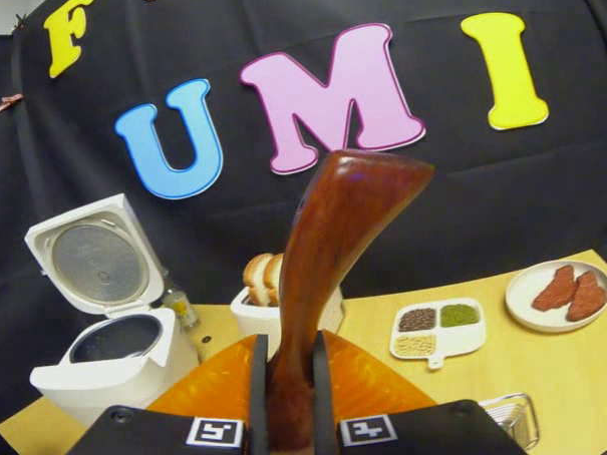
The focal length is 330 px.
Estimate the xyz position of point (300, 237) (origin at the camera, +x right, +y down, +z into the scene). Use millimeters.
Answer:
(-1, 4, 102)

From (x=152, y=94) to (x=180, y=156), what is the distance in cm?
22.0

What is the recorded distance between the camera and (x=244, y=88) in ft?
2.224

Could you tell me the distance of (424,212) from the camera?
0.685m

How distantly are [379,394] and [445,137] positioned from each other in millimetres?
651

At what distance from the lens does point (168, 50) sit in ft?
2.232

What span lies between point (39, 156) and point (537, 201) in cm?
146.8

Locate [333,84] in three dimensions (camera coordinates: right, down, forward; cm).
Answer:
(6.8, -34.5, 62.7)

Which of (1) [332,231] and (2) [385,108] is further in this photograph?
(2) [385,108]

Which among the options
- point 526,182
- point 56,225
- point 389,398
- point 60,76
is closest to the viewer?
point 389,398

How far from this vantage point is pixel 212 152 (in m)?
0.759

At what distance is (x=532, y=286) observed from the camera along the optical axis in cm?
47.2

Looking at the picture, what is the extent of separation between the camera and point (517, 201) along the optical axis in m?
0.619

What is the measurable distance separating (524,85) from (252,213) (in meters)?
0.742

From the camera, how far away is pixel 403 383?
0.096 metres

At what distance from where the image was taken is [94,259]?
1.681 feet

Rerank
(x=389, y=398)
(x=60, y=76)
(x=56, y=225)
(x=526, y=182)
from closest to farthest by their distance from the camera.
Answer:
(x=389, y=398) → (x=56, y=225) → (x=526, y=182) → (x=60, y=76)

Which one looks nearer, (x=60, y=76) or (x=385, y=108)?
(x=385, y=108)

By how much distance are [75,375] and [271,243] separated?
0.582 metres

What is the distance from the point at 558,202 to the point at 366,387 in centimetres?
77.8

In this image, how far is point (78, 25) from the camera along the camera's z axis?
2.147ft

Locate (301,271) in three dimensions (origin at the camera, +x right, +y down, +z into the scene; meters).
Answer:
(-0.001, 0.016, 0.105)

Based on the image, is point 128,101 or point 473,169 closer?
point 473,169
